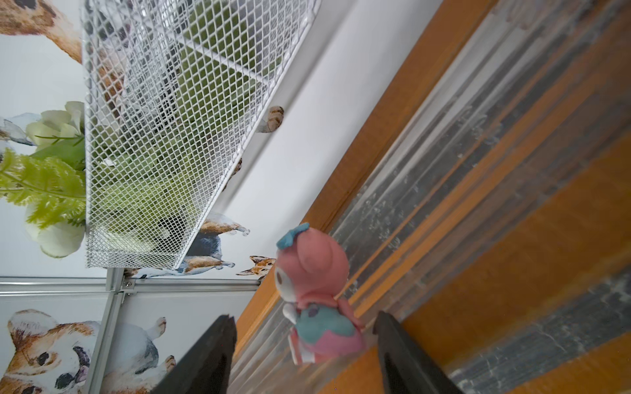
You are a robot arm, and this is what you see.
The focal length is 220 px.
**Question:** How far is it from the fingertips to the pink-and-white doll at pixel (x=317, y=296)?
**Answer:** 1.4cm

